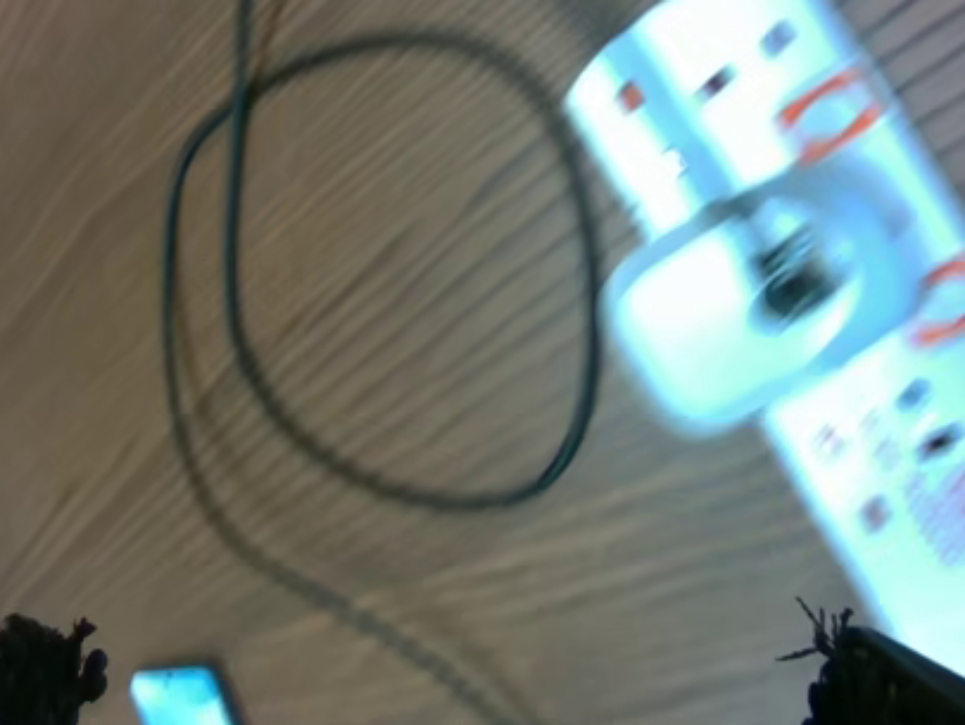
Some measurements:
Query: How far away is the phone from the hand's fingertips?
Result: 0.367 m
